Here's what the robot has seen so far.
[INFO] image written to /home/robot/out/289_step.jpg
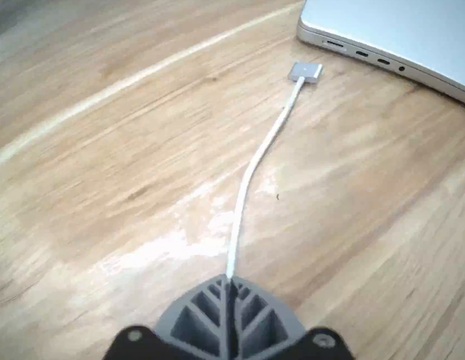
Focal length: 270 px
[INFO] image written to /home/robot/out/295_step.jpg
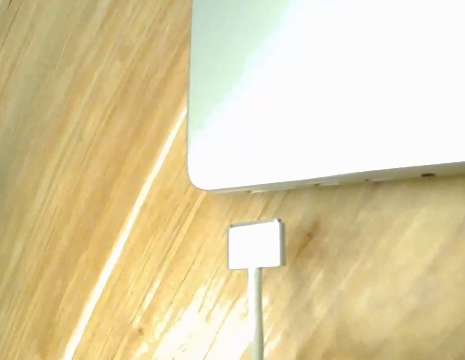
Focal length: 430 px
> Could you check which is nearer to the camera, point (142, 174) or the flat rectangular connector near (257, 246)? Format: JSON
{"value": "flat rectangular connector near (257, 246)"}
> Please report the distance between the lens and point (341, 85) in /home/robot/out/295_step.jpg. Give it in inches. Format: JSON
{"value_in": 4.7}
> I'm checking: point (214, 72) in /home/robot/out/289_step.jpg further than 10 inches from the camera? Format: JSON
{"value": false}
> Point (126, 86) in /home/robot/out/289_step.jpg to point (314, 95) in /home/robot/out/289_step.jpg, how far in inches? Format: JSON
{"value_in": 4.6}
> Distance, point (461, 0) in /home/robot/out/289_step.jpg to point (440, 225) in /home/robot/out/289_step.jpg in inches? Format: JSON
{"value_in": 9.6}
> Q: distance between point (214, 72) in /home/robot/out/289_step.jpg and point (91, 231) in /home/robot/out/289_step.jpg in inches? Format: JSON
{"value_in": 4.7}
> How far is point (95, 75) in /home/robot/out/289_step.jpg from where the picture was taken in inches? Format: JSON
{"value_in": 6.7}
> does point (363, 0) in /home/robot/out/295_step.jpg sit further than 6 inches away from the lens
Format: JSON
{"value": false}
